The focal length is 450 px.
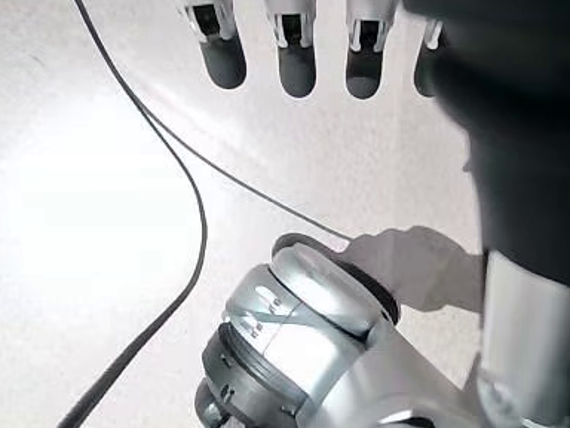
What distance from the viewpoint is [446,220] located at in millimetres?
623

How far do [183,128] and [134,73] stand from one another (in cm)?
10.3

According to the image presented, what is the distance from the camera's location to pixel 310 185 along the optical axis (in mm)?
638

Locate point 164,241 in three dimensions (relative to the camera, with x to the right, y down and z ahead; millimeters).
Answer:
(-169, 38, 651)

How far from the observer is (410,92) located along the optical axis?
0.635m

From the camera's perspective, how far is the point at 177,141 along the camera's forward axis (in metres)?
0.653

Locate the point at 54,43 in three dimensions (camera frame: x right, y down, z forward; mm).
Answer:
(-324, -240, 674)

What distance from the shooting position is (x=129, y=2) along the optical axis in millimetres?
659

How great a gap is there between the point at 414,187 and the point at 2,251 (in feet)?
1.936

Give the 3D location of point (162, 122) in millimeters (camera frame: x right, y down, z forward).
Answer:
(-172, -129, 655)

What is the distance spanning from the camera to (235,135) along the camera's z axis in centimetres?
64.6

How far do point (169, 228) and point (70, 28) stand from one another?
1.028 feet

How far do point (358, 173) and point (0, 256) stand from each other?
0.518m

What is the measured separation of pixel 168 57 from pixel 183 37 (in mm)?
34

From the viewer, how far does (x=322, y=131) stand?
0.638 meters

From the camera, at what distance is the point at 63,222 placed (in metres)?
0.667

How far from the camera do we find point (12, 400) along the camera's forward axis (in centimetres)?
66.7

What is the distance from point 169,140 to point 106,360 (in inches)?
12.54
